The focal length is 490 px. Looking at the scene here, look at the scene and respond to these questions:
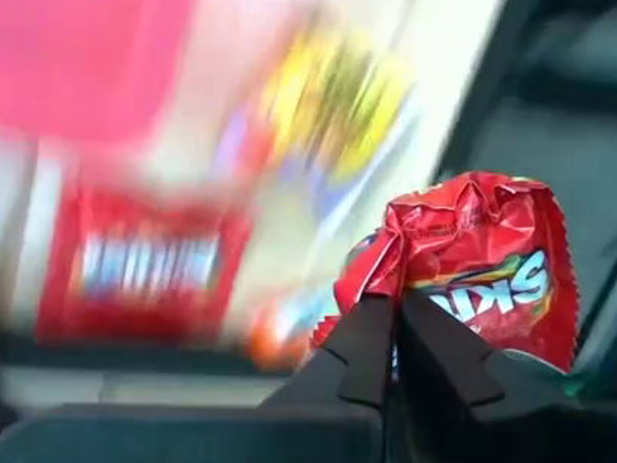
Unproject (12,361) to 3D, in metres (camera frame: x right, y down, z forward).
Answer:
(-0.134, 0.059, 0.232)

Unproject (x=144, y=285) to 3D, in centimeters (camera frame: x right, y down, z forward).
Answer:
(-7.9, 2.6, 24.3)

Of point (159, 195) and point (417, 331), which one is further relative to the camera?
point (159, 195)

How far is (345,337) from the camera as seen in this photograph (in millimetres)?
77

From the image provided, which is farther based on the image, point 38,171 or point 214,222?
point 214,222

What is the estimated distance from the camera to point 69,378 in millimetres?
239

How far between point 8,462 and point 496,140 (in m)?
0.292

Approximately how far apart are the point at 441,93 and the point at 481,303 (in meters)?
0.184

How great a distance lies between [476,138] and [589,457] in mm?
268

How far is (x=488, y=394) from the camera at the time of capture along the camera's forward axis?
0.060m

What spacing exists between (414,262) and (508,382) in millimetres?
44

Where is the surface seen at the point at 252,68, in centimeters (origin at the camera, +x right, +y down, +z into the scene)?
(-2.5, -7.5, 22.4)

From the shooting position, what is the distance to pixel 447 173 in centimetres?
27.9

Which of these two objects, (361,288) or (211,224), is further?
(211,224)

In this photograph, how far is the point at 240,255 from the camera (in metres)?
0.253

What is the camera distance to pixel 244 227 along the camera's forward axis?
0.248 m

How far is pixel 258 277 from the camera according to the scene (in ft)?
0.856

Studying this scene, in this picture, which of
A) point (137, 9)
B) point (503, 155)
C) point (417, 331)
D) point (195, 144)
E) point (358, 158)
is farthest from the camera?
point (503, 155)

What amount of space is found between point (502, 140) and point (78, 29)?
22.9 cm

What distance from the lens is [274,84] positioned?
0.748 feet

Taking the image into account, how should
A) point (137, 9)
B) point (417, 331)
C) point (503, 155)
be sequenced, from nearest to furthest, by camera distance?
point (417, 331), point (137, 9), point (503, 155)

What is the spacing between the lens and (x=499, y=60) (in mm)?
266

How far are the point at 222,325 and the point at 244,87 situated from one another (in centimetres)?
12.3
